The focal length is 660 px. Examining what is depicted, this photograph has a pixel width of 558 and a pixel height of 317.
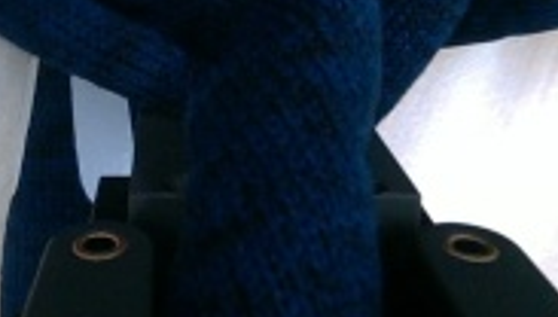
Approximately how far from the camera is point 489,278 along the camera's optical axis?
0.07 meters

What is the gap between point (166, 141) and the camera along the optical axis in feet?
0.32

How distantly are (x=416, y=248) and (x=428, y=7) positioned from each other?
0.05 metres

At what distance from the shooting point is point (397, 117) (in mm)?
173

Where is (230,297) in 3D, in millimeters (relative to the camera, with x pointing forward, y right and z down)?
(71, -5, 14)

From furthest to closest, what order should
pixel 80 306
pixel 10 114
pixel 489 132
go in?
pixel 489 132 > pixel 10 114 > pixel 80 306

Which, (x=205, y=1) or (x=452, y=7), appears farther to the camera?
(x=452, y=7)

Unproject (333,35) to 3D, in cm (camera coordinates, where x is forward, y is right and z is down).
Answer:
(8.5, 0.7, -1.6)

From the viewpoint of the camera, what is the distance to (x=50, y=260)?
0.07 metres

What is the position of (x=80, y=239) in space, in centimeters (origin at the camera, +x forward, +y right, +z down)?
(7.6, -2.3, 0.9)

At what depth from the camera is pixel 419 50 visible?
12.0 centimetres

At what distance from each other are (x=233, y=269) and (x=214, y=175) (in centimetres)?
1.2

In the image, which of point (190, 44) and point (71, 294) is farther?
point (190, 44)

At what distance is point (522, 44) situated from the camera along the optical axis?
180 millimetres

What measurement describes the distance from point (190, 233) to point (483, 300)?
0.03 m

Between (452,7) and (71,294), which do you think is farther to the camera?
(452,7)

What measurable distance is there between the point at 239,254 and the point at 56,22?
46mm

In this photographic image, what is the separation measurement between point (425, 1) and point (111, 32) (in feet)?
0.18

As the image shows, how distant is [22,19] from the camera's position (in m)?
0.09

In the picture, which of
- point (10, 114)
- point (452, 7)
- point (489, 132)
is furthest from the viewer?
point (489, 132)

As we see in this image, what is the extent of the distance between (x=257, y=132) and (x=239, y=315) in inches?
0.84

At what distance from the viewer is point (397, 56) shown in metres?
0.12

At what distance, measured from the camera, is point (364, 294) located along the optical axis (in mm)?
74
